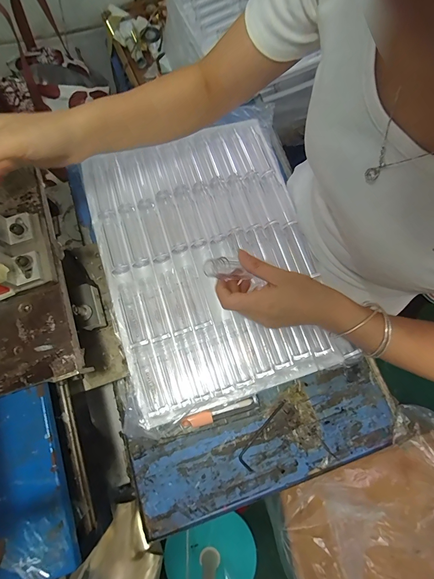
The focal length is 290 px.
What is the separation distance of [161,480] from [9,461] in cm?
19.7

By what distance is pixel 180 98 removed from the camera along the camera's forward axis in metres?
0.327

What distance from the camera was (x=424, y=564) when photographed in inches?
24.53

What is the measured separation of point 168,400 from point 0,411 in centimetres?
17.6

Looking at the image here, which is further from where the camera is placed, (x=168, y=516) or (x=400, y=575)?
(x=400, y=575)

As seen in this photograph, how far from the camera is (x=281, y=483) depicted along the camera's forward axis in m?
0.406

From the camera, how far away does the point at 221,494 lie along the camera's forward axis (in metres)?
0.398

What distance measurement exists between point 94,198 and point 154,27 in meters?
0.723

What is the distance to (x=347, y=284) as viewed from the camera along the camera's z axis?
427 millimetres

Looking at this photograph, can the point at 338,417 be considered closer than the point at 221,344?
No

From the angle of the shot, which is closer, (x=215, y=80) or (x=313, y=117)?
(x=313, y=117)

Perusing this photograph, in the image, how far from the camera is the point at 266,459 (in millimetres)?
415

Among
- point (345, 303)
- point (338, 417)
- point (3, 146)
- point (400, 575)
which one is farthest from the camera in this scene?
point (400, 575)

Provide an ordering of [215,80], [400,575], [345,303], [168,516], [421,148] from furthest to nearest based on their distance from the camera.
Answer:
[400,575]
[168,516]
[215,80]
[345,303]
[421,148]

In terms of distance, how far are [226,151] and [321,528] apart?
79.4 cm

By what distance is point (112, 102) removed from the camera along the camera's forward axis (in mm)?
294

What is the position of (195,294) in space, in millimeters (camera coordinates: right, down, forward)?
(-30, 7, 409)

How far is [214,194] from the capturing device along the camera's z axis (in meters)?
0.447

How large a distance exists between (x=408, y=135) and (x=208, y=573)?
1092 millimetres

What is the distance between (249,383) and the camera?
14.84 inches

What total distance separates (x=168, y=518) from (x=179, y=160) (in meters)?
0.518

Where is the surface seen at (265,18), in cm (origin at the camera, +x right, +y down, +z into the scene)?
(4.4, -24.8, 26.3)

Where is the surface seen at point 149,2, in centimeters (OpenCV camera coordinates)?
(-19.8, -84.6, 85.3)
